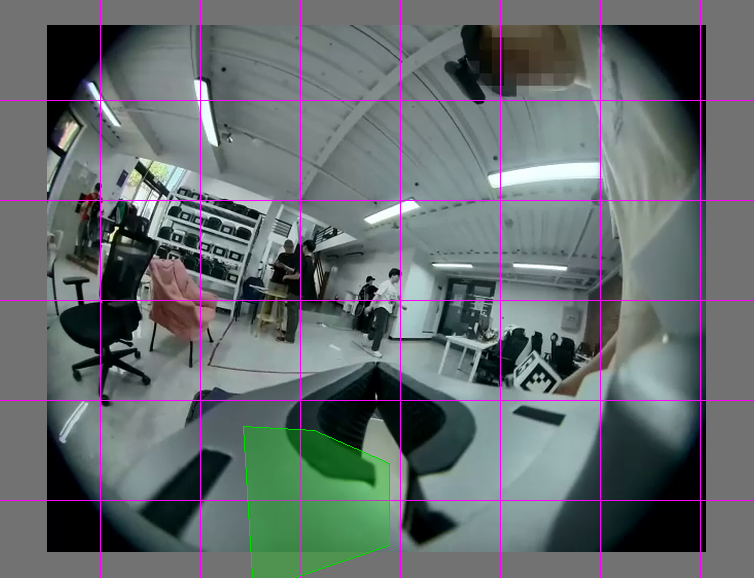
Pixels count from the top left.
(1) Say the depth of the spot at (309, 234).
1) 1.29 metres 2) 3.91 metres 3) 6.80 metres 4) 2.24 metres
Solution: 3)
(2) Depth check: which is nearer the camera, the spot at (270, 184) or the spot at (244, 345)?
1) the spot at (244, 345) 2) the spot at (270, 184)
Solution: 1)
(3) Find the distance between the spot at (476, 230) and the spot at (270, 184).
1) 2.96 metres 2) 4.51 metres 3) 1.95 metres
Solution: 2)
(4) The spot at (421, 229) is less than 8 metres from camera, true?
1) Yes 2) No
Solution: 1)
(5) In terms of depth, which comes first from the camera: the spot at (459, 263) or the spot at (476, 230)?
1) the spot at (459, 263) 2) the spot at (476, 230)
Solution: 2)
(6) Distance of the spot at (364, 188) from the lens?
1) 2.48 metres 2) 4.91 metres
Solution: 1)
